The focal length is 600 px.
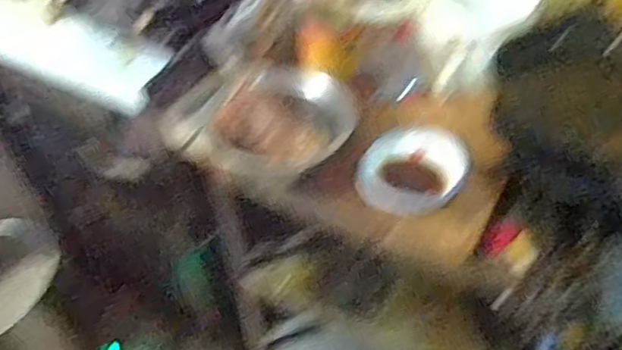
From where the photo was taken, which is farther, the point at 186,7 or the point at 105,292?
the point at 105,292

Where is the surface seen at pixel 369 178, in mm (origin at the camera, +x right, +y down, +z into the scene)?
(94, 6, 962)

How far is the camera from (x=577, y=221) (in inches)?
35.27

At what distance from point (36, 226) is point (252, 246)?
23.14 inches

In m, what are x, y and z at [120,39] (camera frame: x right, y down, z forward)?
(-0.377, -0.268, 1.177)

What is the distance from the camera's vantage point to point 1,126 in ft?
4.668

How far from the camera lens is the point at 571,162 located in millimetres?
895

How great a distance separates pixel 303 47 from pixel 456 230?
0.424m

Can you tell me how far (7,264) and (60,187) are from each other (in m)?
0.222

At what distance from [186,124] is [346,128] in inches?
11.29

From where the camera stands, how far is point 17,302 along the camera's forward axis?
4.601ft

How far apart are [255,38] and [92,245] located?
0.795 meters

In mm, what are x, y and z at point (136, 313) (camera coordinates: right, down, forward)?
(-478, 378, 1626)

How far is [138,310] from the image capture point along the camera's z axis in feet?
5.351

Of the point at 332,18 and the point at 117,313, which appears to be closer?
the point at 332,18

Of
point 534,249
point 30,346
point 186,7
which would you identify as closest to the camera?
point 534,249

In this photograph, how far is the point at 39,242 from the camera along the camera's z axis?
57.26 inches

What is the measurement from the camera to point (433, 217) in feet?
3.137

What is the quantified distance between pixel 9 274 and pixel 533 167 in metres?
1.190

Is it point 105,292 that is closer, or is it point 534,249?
point 534,249

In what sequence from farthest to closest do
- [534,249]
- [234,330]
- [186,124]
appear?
[234,330], [186,124], [534,249]

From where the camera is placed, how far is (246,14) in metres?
1.061

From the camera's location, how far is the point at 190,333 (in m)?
1.585
